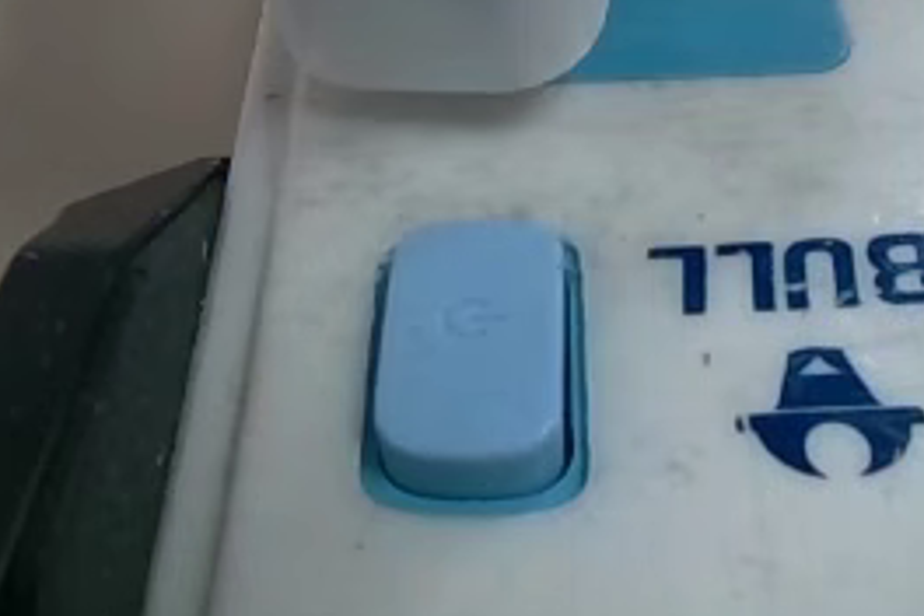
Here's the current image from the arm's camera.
The real width of the blue switch is roughly 12 millimeters.
The camera sees the blue switch at a depth of 81 millimeters.
